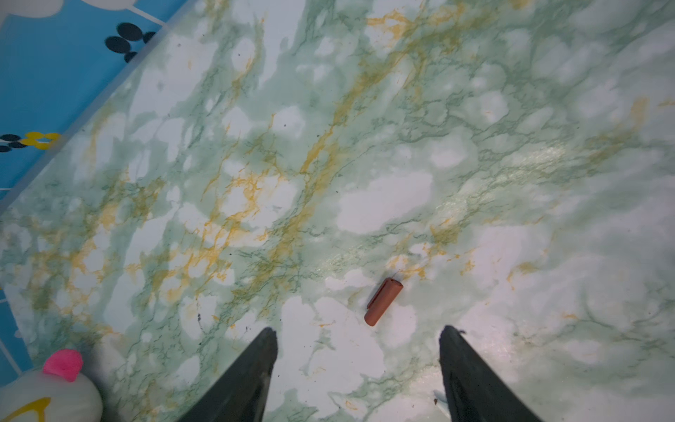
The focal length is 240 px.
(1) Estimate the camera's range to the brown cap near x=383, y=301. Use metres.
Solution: Roughly 0.189 m.
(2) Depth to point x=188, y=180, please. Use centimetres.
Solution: Roughly 24.2 cm from the viewpoint.
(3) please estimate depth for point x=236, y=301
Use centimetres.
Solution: Point x=236, y=301 sits about 23.7 cm away.
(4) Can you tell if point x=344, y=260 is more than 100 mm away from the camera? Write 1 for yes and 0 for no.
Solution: 1
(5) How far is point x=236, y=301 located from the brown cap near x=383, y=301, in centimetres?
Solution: 15.3 cm or so.
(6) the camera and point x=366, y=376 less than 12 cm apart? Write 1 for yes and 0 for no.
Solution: 0
